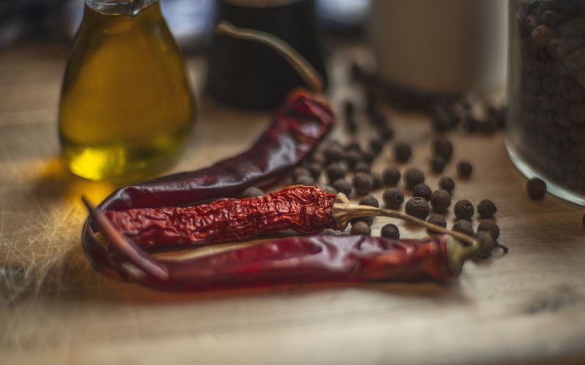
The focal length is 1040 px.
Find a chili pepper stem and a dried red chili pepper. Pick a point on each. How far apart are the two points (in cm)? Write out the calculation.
Chili pepper stem: pixel (452, 244), depth ~ 30.5 cm
Dried red chili pepper: pixel (294, 260), depth ~ 30.9 cm
Gap across the image ~ 4.7 cm
Depth gap = 30.9 - 30.5 = 0.4 cm
Total distance = sqrt(gap across the image**2 + depth gap**2) = sqrt(4.7**2 + 0.4**2) = 4.7 cm
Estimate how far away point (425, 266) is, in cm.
30.6
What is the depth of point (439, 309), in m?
0.30
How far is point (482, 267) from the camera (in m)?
0.31
